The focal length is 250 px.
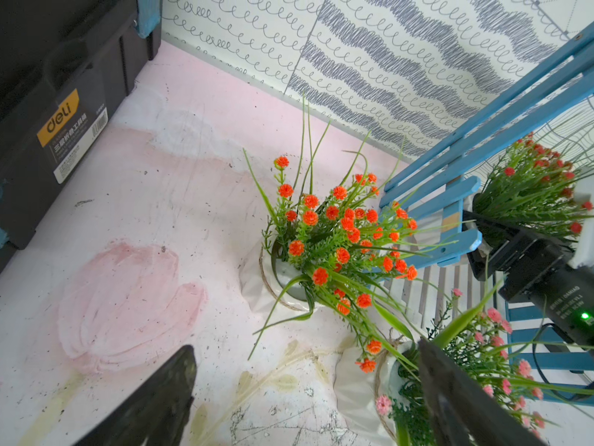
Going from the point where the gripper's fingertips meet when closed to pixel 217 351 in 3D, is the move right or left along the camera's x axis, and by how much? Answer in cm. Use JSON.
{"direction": "left", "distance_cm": 8.0}

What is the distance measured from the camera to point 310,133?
0.417 m

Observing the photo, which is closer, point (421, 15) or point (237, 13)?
point (421, 15)

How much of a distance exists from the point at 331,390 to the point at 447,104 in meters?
0.461

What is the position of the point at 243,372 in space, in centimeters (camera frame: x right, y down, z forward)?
(-5.1, 13.6, 24.9)

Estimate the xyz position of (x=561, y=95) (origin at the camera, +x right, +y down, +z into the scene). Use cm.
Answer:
(22.5, -10.1, 19.9)

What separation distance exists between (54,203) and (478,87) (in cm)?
58.2

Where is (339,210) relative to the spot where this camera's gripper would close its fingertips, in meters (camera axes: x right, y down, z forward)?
(0.026, -0.057, 0.080)

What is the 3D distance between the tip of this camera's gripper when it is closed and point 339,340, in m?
0.227

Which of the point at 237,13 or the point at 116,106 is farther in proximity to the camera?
the point at 237,13

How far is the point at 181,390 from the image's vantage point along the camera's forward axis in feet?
0.282

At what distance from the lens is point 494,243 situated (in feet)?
0.838

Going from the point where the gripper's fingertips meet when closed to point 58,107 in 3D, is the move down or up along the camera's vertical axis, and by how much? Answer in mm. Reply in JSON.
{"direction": "up", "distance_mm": 124}

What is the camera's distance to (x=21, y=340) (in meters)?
0.199

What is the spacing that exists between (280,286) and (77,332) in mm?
167

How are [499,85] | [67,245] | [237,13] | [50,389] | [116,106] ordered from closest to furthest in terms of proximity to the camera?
[50,389] < [67,245] < [116,106] < [237,13] < [499,85]

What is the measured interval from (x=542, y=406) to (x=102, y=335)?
629mm

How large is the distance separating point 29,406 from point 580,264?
46.4 cm

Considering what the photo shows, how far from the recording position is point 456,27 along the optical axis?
33.3cm

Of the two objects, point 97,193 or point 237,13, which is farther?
point 237,13

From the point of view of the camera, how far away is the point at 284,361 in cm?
26.8

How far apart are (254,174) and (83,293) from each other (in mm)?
207

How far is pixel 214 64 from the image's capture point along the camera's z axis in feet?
1.316

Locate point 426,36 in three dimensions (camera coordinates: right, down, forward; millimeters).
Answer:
(189, -253, 348)

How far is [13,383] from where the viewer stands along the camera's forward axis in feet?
0.620

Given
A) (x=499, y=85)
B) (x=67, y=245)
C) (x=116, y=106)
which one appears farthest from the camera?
(x=499, y=85)

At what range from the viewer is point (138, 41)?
28.1 centimetres
